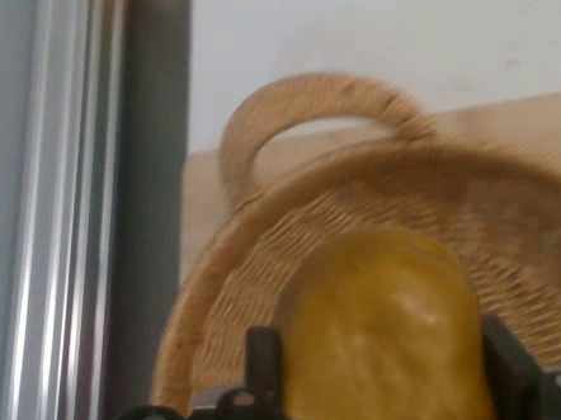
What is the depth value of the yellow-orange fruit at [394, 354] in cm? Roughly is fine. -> 16cm
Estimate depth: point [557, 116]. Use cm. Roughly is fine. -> 40cm
